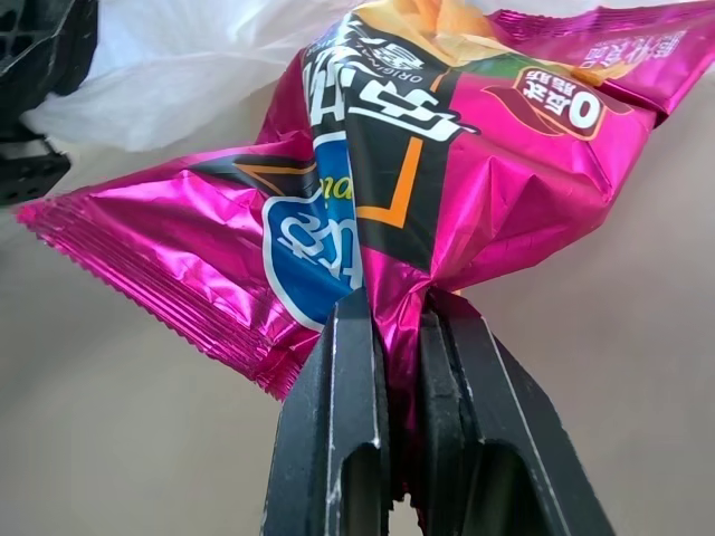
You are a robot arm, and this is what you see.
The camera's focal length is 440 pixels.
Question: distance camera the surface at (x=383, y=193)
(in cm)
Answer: 8.5 cm.

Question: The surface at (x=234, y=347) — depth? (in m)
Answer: Roughly 0.099 m from the viewpoint.

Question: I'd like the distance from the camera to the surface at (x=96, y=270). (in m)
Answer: About 0.103 m.

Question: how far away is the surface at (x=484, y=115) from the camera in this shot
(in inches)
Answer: The depth is 3.9 in.

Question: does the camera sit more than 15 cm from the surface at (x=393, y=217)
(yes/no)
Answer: no

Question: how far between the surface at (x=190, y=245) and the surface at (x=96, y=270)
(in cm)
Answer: roughly 2.3 cm

